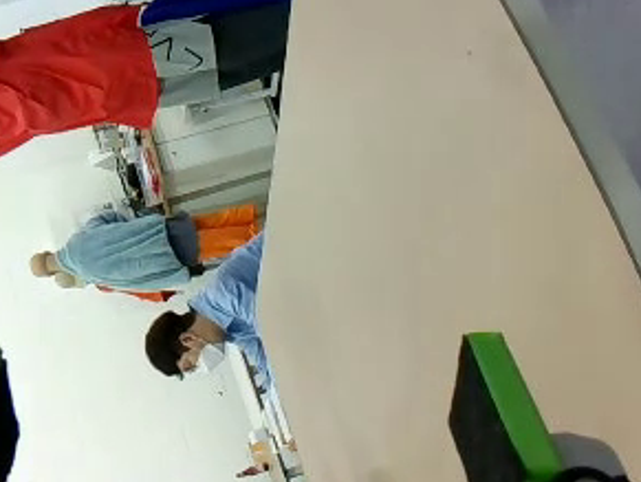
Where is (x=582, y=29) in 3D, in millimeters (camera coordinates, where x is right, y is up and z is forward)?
(534, 412, 1511)

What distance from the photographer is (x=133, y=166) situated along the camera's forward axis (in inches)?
190.97

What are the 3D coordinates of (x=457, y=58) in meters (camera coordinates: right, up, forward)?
(0.060, 0.078, 0.336)

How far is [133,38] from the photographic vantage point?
251.1 cm

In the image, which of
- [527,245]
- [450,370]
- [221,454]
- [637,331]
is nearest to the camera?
[637,331]

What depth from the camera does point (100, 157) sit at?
211.31 inches

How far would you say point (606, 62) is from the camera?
4.829ft

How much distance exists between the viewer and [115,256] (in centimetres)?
419.3

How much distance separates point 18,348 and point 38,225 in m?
0.863

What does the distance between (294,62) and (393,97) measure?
0.199m

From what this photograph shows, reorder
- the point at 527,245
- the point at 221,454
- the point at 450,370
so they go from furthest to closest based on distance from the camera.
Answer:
the point at 221,454 → the point at 450,370 → the point at 527,245

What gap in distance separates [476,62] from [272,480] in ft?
16.667

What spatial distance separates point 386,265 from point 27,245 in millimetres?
4981

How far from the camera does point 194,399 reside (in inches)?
199.01

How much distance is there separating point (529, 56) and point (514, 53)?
0.010 meters

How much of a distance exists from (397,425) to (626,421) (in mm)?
358

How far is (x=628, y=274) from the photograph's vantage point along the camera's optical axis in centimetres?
25.7

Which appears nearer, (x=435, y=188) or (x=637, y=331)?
(x=637, y=331)

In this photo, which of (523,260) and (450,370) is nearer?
(523,260)

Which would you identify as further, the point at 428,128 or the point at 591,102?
the point at 428,128

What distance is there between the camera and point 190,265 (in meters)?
4.378

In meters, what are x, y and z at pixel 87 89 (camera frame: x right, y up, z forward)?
(-0.757, 0.487, 2.482)

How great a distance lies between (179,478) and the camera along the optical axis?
16.100ft
